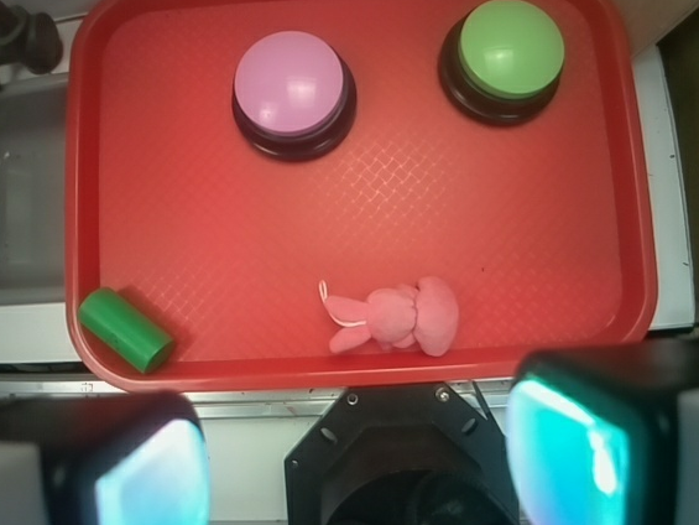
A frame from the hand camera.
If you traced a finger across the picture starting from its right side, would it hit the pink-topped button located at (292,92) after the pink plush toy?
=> Yes.
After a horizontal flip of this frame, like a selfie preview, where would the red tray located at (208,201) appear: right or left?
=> Right.
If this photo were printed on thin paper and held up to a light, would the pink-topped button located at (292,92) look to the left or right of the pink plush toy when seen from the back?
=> Right.
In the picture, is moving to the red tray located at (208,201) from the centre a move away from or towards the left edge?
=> Towards.
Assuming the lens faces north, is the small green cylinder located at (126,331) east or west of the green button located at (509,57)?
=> West.
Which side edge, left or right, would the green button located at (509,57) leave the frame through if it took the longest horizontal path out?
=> Left.
